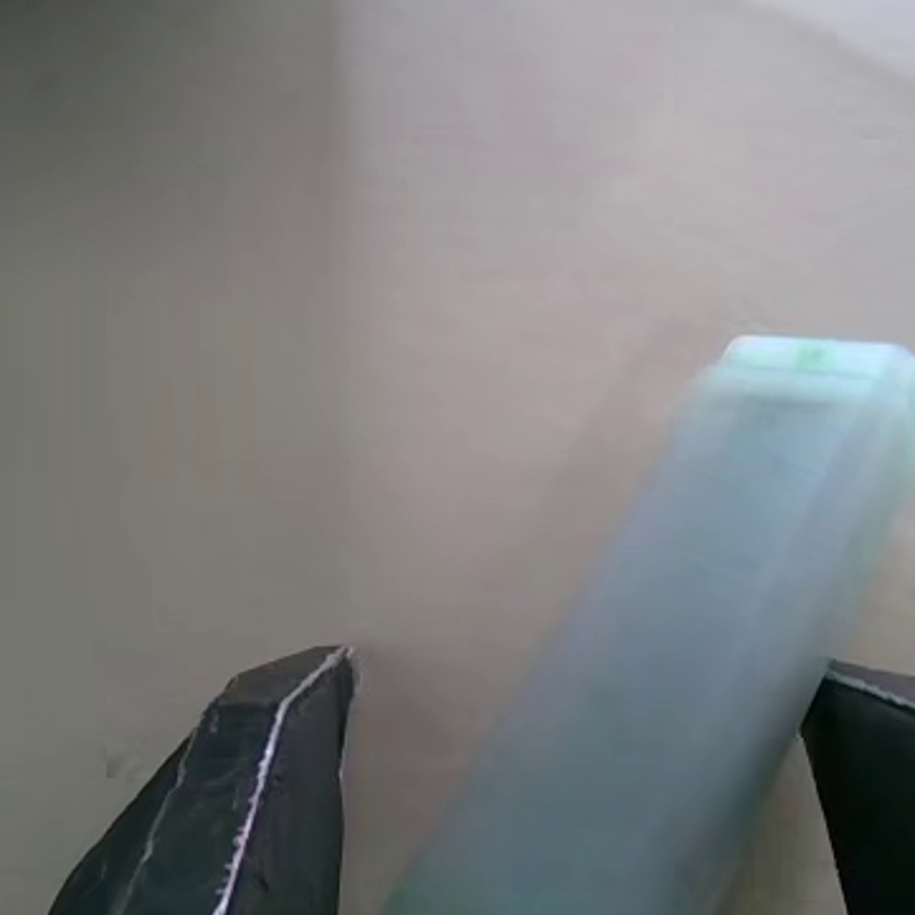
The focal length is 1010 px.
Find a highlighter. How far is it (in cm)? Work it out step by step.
Location: (693, 779)
Edge pixels: (529, 680), (767, 788)
Size in the image = sqrt((767 - 529)**2 + (788 - 680)**2) = 261 px
True size ~ 2.4 cm
Distance from the camera = focal length * true size / size in the image = 1010 * 2.4 / 261 = 9.3 cm
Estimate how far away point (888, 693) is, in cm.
8.2
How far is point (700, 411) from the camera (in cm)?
10.6
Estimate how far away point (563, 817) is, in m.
0.088
